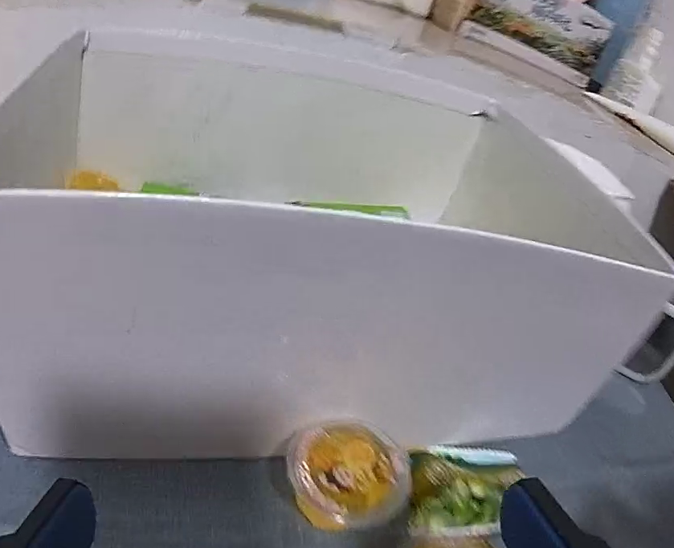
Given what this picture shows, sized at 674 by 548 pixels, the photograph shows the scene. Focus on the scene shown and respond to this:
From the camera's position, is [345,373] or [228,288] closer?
[228,288]

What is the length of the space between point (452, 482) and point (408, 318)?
0.241 ft

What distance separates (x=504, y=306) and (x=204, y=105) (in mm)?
221

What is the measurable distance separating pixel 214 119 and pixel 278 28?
0.15 metres

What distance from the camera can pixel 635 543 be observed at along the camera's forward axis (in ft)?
0.68

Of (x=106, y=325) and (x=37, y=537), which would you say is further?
(x=106, y=325)

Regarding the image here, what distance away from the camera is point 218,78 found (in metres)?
0.28

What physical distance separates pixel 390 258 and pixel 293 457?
0.08 metres

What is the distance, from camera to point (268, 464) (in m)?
0.19

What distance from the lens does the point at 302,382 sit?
0.535 feet

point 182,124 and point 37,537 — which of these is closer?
point 37,537

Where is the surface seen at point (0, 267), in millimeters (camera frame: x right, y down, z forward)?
(-85, -4, 105)

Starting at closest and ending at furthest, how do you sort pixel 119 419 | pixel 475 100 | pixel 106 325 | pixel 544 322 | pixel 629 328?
1. pixel 106 325
2. pixel 119 419
3. pixel 544 322
4. pixel 629 328
5. pixel 475 100

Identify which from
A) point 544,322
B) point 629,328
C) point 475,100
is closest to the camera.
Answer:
point 544,322

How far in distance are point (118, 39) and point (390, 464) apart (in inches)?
10.61

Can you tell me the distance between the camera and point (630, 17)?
76.3cm

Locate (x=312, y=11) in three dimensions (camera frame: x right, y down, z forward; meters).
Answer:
(-0.019, -0.252, 0.425)

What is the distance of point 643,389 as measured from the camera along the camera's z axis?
1.061 feet

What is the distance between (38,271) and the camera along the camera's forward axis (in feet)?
0.36

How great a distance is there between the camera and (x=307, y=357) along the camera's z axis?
0.507 feet

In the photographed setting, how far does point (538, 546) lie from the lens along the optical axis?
83 millimetres

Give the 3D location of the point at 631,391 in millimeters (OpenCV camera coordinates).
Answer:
(222, 80, 315)

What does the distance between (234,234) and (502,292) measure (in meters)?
0.09
